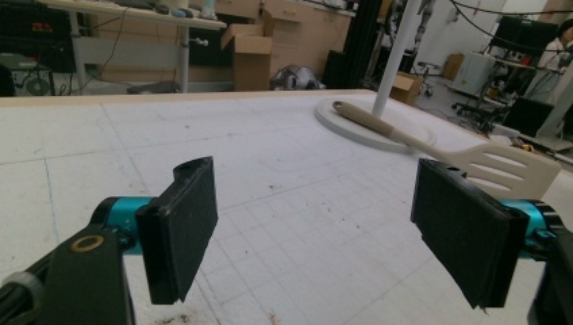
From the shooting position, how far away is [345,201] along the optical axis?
0.936ft

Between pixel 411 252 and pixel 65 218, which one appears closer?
pixel 65 218

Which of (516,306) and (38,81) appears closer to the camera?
(516,306)

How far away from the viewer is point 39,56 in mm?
1653

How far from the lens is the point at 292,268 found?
7.87 inches

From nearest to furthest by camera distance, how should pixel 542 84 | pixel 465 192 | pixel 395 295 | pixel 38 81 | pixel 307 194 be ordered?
1. pixel 465 192
2. pixel 395 295
3. pixel 307 194
4. pixel 38 81
5. pixel 542 84

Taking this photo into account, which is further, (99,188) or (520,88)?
(520,88)

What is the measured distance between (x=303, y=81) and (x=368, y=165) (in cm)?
215.7

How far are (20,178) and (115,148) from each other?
0.256 feet

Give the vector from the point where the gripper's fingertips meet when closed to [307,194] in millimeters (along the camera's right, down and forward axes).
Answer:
(11, 25, 171)

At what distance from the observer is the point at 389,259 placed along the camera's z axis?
22.6 cm

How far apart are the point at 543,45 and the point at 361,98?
3432 mm

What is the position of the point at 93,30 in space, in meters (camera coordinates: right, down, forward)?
(-1.138, -0.777, 1.726)

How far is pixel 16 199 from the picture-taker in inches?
8.18

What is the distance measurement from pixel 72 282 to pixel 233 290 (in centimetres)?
14.0

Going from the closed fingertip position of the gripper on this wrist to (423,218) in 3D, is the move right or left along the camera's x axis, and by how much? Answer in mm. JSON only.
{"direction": "right", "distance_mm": 36}

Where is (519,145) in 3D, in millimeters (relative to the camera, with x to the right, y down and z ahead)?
(1910, -127, 2361)

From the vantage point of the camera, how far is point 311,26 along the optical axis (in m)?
2.747

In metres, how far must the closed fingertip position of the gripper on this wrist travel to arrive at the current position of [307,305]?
0.104

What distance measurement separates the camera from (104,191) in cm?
23.2

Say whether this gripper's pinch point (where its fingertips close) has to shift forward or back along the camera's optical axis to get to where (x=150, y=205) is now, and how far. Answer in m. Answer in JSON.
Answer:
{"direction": "back", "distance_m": 0.042}

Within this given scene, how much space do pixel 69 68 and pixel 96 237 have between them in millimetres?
2170

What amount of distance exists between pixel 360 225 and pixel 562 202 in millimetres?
323

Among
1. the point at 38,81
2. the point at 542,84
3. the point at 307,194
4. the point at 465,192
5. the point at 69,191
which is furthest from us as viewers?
the point at 542,84

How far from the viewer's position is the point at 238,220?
0.765 feet

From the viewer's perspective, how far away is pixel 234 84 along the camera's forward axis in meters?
2.236

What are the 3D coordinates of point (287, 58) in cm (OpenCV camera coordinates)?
(1.9, -95.9, 274.6)
